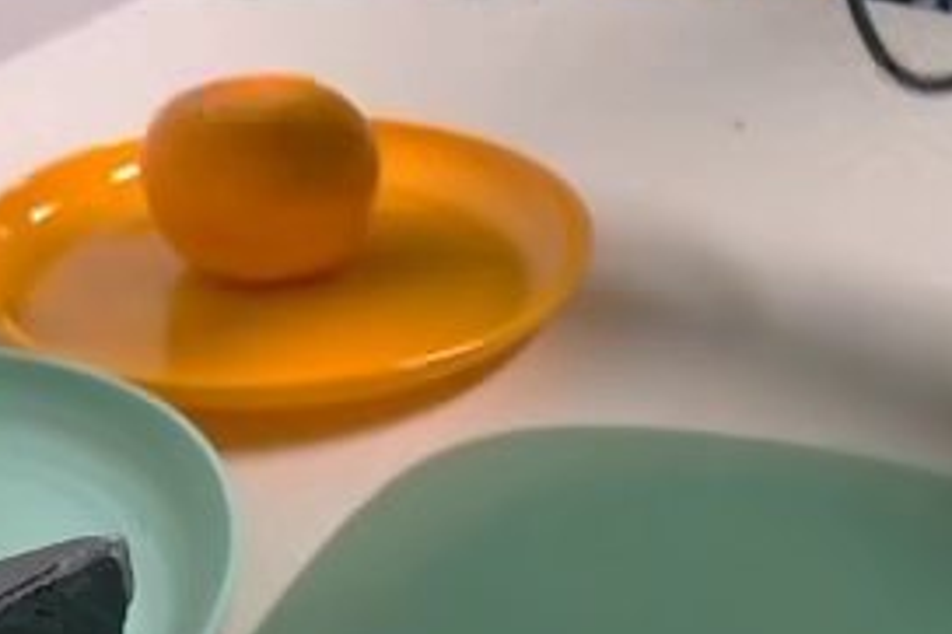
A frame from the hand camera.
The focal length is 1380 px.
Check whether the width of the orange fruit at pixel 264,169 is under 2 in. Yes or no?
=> no
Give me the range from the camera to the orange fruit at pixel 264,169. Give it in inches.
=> Depth: 16.0 in.
